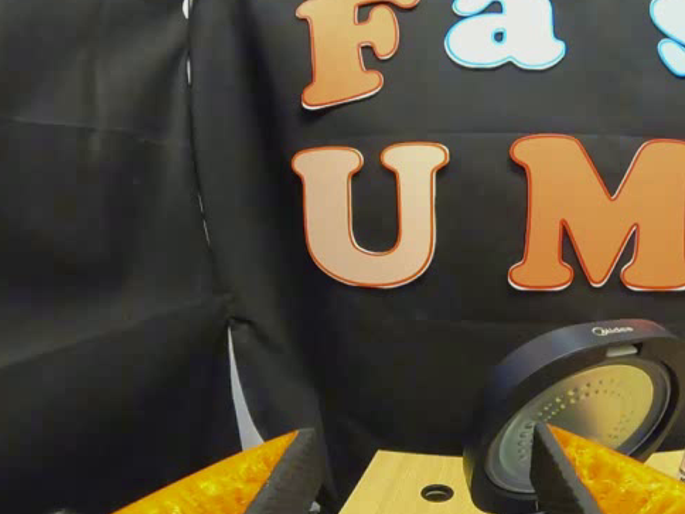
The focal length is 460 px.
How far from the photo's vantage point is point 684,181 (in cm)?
63.1

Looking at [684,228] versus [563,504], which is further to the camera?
[684,228]

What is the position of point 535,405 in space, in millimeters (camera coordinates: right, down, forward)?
(159, 146, 340)

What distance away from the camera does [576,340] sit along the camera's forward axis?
30.1 centimetres

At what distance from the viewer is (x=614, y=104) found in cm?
67.1

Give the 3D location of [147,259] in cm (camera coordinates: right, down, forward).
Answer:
(-39.2, 0.8, 84.9)

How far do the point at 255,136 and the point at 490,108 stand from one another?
1.792ft

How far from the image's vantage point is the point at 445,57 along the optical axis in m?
0.792

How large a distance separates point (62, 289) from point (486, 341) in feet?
2.515

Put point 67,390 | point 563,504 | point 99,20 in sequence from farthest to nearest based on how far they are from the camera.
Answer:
point 99,20 > point 67,390 > point 563,504

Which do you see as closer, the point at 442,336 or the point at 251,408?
the point at 442,336

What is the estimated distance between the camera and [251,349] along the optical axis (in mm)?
1066

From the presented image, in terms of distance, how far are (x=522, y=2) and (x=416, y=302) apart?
2.381ft

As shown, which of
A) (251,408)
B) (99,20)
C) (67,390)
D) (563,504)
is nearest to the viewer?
(563,504)

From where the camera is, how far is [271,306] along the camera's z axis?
1054 millimetres

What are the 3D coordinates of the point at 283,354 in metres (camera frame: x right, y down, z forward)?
(-0.148, 0.267, 1.071)

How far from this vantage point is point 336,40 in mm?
884

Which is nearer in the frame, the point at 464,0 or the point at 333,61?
the point at 464,0

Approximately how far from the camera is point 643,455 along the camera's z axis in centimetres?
36.7

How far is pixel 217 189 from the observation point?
3.377 ft

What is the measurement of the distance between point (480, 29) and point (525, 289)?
0.587 m

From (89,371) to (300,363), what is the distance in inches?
21.35

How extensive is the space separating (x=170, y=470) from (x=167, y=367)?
9.51 inches
